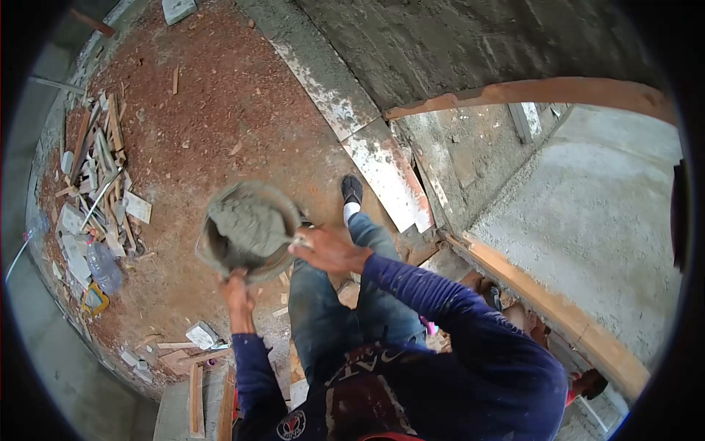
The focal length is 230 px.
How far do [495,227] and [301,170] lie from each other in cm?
119.3

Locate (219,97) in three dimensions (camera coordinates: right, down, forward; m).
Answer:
(-0.637, -0.608, 0.904)

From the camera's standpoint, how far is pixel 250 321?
0.415 m

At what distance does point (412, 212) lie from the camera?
1324 millimetres

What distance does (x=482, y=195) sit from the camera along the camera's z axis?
1384 millimetres

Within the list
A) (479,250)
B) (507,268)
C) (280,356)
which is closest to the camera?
(507,268)

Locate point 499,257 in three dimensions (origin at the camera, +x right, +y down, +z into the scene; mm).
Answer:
(793, 210, 945)

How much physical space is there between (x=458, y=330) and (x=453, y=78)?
572 mm

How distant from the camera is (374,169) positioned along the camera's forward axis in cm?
117.2

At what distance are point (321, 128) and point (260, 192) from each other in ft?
2.058

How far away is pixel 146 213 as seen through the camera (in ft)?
3.271

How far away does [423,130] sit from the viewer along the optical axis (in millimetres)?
1161

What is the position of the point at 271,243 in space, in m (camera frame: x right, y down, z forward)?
(-0.149, 0.055, 0.443)

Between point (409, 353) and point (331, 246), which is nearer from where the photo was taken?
point (409, 353)

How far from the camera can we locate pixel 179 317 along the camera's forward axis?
1292 mm

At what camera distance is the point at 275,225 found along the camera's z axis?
0.462 m

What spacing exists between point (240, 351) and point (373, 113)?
42.68 inches

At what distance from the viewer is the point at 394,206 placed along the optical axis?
1.291 m

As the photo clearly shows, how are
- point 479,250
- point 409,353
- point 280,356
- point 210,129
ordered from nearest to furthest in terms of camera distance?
point 409,353 < point 210,129 < point 479,250 < point 280,356

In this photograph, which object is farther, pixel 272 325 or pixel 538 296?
pixel 272 325

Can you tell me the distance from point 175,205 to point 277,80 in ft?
2.970

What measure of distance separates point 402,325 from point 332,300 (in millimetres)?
265

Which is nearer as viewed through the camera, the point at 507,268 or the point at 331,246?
the point at 331,246
